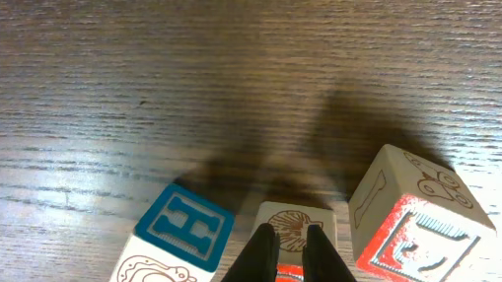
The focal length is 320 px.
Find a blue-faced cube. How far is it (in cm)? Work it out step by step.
Pixel: (165, 270)
Edges: (133, 233), (214, 274)
Span in pixels = √((214 - 133)² + (274 - 233)²) = 91 px
Actual span ≈ 2.9 cm
Distance = focal length · actual span / span in pixels = 320 · 2.9 / 91 = 10.2 cm
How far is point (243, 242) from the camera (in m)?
0.14
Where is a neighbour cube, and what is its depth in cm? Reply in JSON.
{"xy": [421, 223], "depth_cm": 8.7}
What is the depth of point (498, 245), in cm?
12.3
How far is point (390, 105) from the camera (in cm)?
10.8
